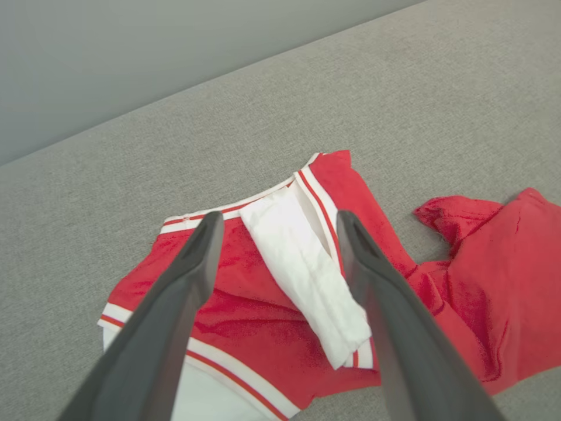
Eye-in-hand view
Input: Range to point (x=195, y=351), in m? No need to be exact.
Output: 0.20 m
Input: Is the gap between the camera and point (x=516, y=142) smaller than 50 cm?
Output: Yes
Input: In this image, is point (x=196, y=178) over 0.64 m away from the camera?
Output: No
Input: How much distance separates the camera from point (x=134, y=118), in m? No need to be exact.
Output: 0.31 m
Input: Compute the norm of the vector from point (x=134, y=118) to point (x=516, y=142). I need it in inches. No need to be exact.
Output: 16 in
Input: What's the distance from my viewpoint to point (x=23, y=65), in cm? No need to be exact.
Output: 38 cm
